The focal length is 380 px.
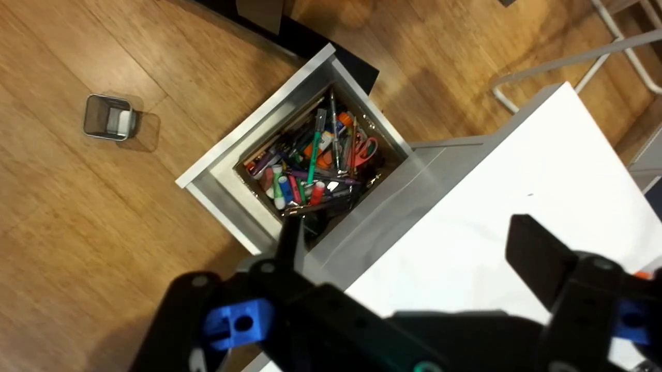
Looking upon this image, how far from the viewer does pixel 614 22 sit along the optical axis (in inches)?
48.35

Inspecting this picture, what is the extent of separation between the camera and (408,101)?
1.136m

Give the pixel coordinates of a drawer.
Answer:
(254, 114)

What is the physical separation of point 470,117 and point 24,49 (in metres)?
1.224

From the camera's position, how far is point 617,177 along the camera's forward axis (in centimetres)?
41.6

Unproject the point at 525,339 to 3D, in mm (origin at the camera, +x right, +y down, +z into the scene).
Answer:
(44, 35, 87)

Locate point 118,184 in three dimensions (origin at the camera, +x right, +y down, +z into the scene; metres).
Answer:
(-0.573, -0.011, 1.014)

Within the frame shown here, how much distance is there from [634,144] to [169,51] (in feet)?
4.773

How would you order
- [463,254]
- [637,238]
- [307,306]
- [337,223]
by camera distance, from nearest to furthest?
[307,306] → [463,254] → [637,238] → [337,223]

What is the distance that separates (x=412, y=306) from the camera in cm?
37.9

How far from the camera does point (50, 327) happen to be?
0.999m

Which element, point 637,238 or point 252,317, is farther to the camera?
point 637,238

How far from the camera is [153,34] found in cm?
101.1

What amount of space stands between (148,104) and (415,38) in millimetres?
782

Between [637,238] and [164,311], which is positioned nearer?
[164,311]

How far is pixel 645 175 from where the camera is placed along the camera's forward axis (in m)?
1.059

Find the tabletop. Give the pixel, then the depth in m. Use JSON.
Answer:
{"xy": [454, 259], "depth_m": 0.384}

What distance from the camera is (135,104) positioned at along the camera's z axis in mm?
1014

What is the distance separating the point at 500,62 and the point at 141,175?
111.0 centimetres
